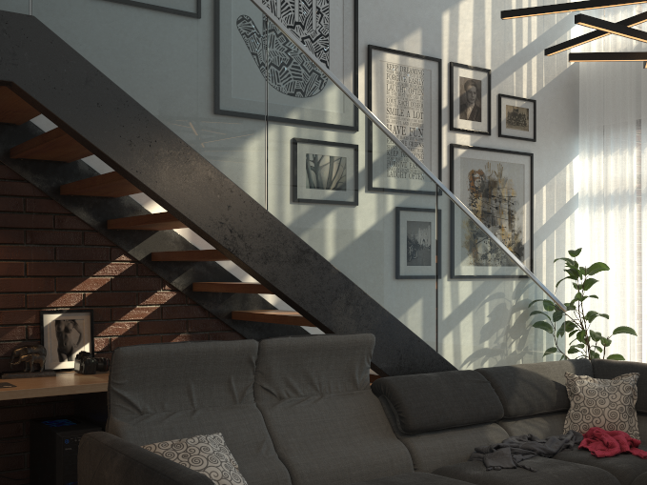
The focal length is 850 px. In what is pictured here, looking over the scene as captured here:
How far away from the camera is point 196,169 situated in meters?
3.75

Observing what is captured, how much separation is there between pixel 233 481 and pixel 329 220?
1449 mm

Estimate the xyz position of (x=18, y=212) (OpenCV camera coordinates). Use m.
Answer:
(-1.58, -0.16, 4.52)

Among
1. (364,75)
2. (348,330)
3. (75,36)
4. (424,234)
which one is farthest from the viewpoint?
(364,75)

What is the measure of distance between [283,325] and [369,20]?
215 centimetres

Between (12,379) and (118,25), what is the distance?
183cm

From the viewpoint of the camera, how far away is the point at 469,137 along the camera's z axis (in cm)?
627

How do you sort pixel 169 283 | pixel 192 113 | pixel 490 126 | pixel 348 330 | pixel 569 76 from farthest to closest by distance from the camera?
pixel 569 76 > pixel 490 126 > pixel 169 283 > pixel 348 330 > pixel 192 113

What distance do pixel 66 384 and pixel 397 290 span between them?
1.69 metres

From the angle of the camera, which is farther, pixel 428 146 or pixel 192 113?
pixel 428 146

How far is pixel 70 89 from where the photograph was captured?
3.46 metres

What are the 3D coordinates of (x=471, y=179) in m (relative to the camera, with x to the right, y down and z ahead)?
(1.10, -0.47, 6.25)

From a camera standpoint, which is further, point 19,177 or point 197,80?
point 19,177

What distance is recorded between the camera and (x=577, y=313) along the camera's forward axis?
6.91m

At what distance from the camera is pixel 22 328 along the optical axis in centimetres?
450

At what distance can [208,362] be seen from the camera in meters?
3.60

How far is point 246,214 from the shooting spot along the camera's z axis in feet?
12.7

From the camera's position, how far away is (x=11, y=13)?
3.35m

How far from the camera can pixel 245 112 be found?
3936 mm

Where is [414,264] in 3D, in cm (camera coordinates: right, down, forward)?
(49, 12, 446)

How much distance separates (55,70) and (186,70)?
0.58 metres

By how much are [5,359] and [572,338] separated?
4415mm

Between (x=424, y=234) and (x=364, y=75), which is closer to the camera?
(x=424, y=234)
